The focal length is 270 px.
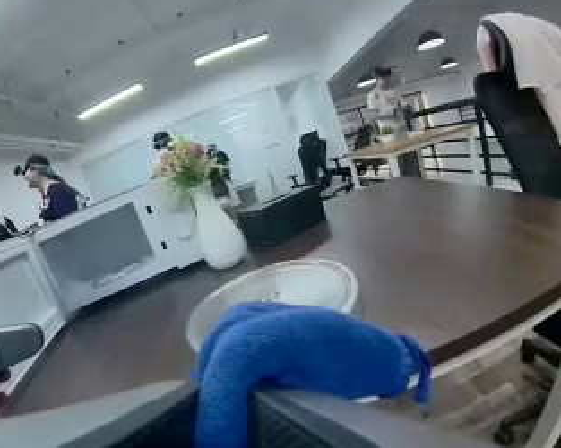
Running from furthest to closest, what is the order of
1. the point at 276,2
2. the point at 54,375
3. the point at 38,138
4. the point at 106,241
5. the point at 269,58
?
the point at 269,58
the point at 276,2
the point at 38,138
the point at 106,241
the point at 54,375

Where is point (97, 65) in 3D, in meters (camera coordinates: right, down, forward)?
(-3.088, -2.938, 3.769)

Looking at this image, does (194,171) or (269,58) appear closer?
(194,171)

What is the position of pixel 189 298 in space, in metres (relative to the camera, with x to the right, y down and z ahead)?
(-0.180, 0.149, 0.504)

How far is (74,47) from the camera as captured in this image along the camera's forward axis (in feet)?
9.85

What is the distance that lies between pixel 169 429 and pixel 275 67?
599.1 centimetres

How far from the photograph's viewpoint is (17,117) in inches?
119.68

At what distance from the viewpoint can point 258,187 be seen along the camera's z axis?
5276mm

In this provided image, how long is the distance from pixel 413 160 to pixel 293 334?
3.78 metres

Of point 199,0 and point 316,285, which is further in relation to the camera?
point 199,0

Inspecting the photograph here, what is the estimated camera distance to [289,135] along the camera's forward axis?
5.31 m

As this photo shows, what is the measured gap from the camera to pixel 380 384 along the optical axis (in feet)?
0.36

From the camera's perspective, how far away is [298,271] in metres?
0.47

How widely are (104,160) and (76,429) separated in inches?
231.24

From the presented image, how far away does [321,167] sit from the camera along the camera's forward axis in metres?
4.26

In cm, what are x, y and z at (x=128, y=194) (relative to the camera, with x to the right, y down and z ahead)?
(-38.7, -8.3, 62.2)

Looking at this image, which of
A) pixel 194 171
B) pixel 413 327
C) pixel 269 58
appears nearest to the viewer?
pixel 413 327

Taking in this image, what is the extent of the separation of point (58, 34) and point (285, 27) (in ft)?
13.31

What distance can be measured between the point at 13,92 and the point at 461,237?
5.73m

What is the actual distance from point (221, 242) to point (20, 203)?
4.43m

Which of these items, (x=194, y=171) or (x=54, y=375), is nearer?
(x=54, y=375)

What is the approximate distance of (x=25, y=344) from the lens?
12.4 cm

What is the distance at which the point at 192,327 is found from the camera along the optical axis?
1.220 feet
